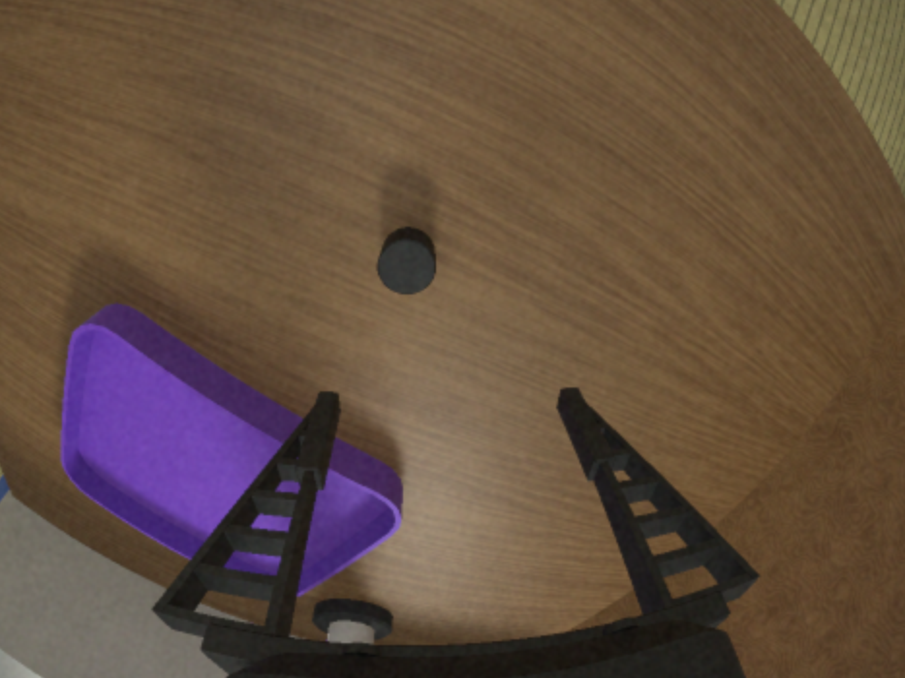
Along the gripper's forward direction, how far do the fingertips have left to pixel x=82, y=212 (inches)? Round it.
4in from the fingertips.
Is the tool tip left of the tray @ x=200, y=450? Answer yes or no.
No
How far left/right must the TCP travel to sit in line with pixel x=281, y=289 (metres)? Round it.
About 0.08m to the left, I think.
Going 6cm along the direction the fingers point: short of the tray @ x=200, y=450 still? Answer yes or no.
Yes
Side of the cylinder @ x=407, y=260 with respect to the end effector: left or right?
Looks like left.
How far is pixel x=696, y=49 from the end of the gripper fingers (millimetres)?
Pixel x=696, y=49 is 205mm away.
